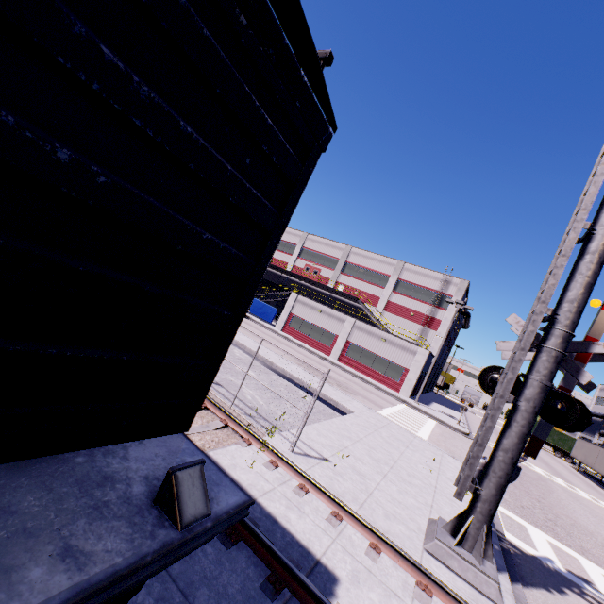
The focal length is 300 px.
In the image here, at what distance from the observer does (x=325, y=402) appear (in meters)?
14.8

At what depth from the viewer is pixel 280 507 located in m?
4.96

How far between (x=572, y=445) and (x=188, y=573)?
6005 cm

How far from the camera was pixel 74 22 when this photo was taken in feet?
4.47

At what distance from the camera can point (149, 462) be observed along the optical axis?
234 centimetres

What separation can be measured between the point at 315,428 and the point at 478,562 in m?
4.77

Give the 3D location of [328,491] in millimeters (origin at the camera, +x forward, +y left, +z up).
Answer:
(5668, -505, -3551)

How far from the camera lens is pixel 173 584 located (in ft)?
10.0

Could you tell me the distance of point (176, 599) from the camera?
2.93 metres

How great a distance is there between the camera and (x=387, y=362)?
1203 inches

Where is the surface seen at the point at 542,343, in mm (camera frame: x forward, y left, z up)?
(5965, -4744, -829)

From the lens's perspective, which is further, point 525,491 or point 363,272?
point 363,272

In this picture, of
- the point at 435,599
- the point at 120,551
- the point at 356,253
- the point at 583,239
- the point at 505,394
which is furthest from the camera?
the point at 356,253

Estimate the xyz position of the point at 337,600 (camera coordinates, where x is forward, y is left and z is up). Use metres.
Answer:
(3.74, -0.44, -3.70)

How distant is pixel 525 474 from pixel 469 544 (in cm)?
1892

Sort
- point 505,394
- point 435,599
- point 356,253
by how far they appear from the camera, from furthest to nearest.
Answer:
point 356,253 → point 505,394 → point 435,599

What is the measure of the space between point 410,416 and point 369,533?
1723 cm

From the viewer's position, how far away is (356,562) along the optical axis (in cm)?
453

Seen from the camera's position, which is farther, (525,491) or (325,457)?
(525,491)

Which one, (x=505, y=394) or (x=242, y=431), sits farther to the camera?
(x=242, y=431)

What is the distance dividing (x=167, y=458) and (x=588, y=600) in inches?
428

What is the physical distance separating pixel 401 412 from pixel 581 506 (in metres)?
10.9

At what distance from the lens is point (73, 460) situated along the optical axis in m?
2.04
